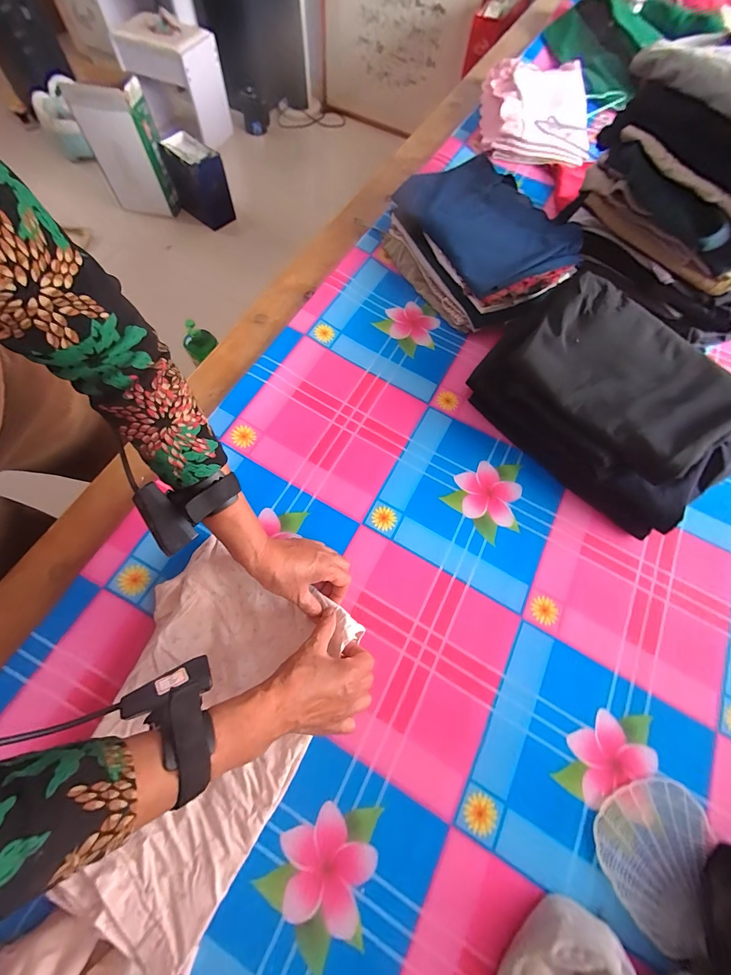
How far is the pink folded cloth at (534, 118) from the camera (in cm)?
88.9
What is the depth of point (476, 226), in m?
0.63
